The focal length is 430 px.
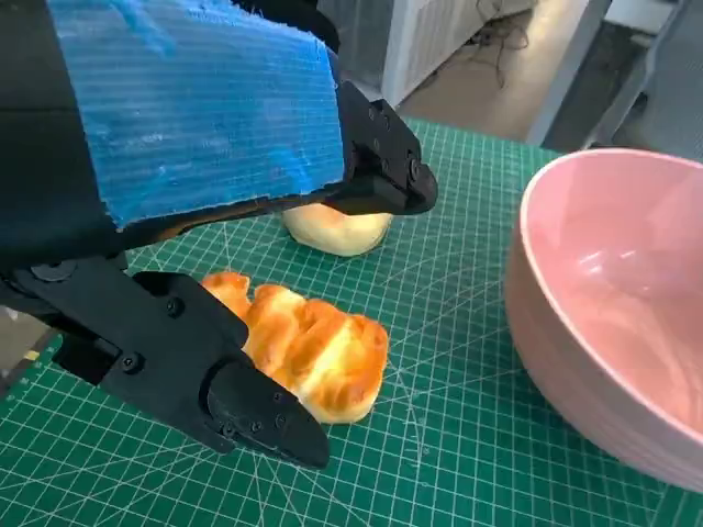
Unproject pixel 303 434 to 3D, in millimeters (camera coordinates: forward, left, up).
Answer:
(103, 11, -40)

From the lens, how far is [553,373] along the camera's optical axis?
0.613 feet

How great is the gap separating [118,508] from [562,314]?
8.20 inches

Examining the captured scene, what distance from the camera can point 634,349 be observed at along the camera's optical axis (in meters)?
0.269

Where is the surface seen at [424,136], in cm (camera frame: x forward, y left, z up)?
(42.3, -7.3, 12.7)

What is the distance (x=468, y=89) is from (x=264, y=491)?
2.143 meters

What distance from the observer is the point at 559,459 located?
8.87 inches

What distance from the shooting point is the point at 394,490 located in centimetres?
20.7

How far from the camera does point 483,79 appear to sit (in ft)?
6.958

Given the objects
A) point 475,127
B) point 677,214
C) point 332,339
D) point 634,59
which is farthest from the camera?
point 475,127

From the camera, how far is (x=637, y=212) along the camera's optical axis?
27.7cm

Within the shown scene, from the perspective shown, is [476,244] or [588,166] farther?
[476,244]

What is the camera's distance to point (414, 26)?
1.674 meters

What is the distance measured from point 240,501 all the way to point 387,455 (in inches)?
2.90

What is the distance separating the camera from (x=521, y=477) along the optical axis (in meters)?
0.217

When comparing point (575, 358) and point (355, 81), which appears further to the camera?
point (355, 81)

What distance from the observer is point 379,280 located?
29.4 centimetres

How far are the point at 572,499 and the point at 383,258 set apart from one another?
17.7 cm

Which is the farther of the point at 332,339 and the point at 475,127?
the point at 475,127

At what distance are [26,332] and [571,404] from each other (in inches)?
11.12

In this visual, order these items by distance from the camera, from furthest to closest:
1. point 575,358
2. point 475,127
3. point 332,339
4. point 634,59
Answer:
point 475,127
point 634,59
point 332,339
point 575,358

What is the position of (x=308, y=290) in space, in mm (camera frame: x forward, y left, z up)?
(281, 27, -16)

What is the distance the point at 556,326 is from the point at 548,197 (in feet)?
0.342
